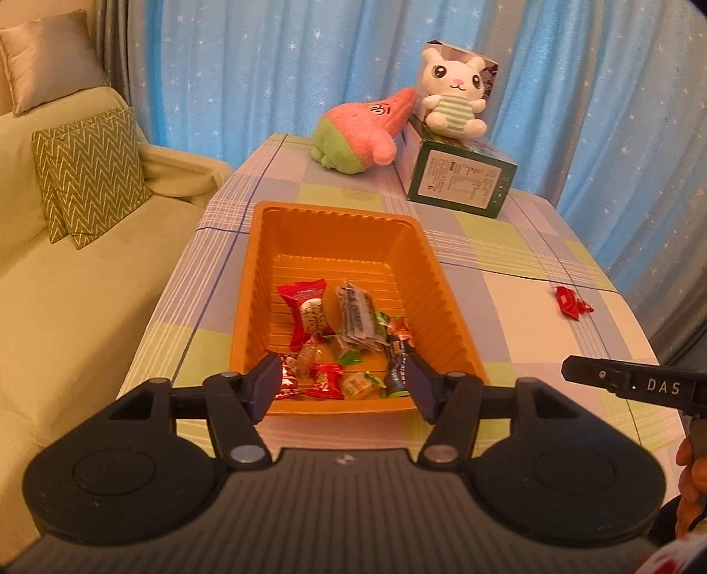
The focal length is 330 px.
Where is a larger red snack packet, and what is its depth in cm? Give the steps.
Pixel: (303, 296)
Edge pixels: (300, 281), (312, 334)
Apparent span = √((312 − 300)² + (334 − 281)²) = 54 px
Actual span ≈ 5.4 cm
Distance from the camera = focal length × actual span / apparent span = 330 × 5.4 / 54 = 33.0 cm
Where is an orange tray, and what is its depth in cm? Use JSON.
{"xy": [295, 242], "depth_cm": 41.9}
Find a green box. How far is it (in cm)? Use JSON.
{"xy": [442, 172], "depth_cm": 56.6}
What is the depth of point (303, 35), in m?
0.747
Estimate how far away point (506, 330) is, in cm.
40.1
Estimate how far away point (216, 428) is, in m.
0.068
